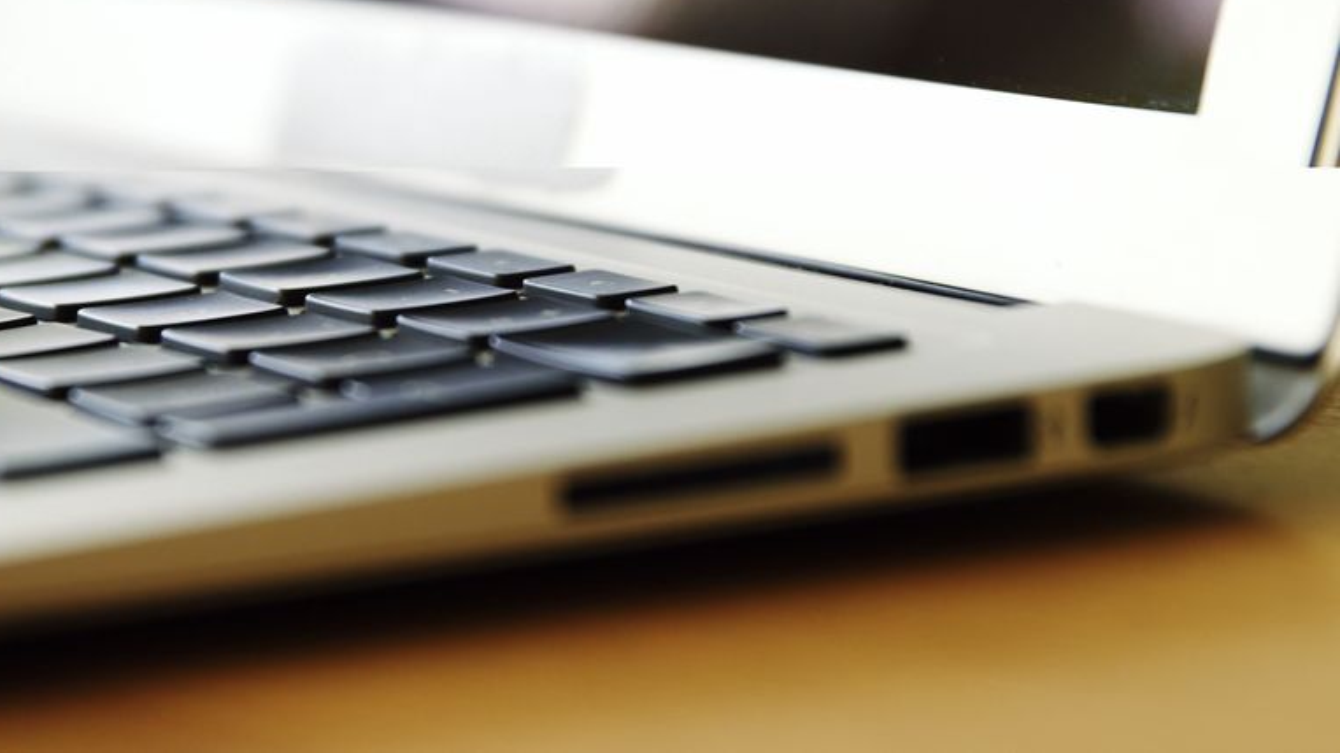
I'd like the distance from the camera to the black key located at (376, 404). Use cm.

25.4 cm

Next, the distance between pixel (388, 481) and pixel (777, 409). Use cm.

3.4 cm

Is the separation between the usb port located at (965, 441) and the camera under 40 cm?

yep

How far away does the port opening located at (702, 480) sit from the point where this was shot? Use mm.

253 mm

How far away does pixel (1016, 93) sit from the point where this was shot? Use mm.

310 mm

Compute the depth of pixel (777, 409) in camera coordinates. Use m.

0.256 m

